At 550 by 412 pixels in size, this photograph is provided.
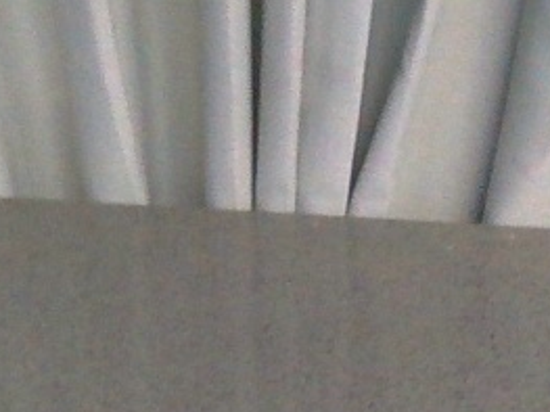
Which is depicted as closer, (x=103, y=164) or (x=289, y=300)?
(x=289, y=300)

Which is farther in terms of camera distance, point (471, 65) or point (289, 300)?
point (471, 65)

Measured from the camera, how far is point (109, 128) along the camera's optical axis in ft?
2.062

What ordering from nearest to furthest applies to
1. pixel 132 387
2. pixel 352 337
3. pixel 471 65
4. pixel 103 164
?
pixel 132 387 < pixel 352 337 < pixel 471 65 < pixel 103 164

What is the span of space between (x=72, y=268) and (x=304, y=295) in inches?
6.42

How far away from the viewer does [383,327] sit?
50.3 centimetres

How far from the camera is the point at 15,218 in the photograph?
63.9 cm

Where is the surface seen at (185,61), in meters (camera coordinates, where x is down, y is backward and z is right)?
(-0.103, -0.619, -0.066)

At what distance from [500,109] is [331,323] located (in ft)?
0.659

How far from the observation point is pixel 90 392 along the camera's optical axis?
1.475 feet

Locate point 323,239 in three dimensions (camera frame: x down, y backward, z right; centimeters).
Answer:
(2.5, -59.6, 3.4)

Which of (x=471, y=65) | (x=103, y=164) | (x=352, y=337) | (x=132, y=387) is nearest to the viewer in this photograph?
(x=132, y=387)

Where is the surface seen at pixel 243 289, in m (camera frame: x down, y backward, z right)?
(0.055, -0.540, -0.020)

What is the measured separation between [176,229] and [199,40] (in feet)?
0.441

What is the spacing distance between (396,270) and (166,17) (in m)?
0.243

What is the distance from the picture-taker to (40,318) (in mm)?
515

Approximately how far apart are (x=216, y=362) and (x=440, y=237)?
0.677 feet

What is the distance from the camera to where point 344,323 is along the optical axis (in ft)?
1.665

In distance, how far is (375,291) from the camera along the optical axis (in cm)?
53.8

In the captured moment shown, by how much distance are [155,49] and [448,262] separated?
0.854 feet

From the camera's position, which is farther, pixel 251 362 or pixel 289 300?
pixel 289 300

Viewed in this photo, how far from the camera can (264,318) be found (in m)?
0.511

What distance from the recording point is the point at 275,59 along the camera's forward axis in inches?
22.75
